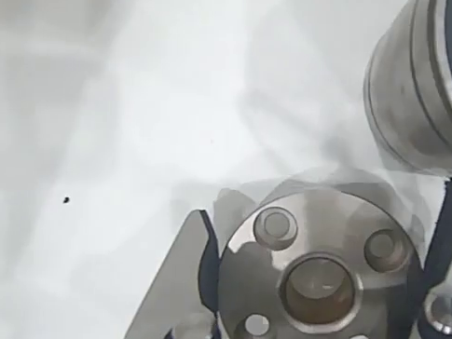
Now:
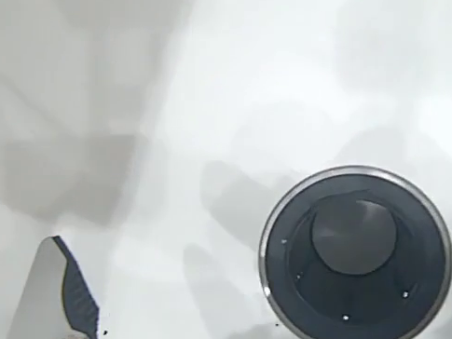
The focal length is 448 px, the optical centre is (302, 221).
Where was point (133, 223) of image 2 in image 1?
[122, 38]
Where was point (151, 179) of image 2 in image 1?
out of view
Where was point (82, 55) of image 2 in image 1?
out of view
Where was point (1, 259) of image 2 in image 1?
out of view
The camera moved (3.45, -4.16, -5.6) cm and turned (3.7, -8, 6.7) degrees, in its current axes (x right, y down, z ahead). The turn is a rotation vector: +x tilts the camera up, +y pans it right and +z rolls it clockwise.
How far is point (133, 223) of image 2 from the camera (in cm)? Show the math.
In image 1: (122, 38)
Lens distortion: small
With the camera's turn undone = (122, 38) rotated by (-3.7, 8, -6.7) degrees = (177, 95)
Disparity in y = 95 - 223 = -128 px
Pixels from centre = 95 - 221 = -126 px
Depth = (focal length × move down - pixels from centre × move ahead) / disparity = (448 × (-4.16) - (-126) × (-5.6)) / (-128) = (-1863.68 - 705.6) / (-128) = -2569.28 / (-128) = 20.1 cm
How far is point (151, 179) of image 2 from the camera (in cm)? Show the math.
In image 1: out of view, so can't triangulate
Estimated depth ≈ 19.6 cm
